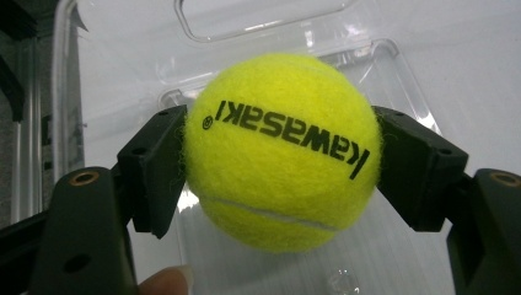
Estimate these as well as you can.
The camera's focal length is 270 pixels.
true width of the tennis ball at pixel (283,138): 65 millimeters.
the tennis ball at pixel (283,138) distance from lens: 76 millimeters.
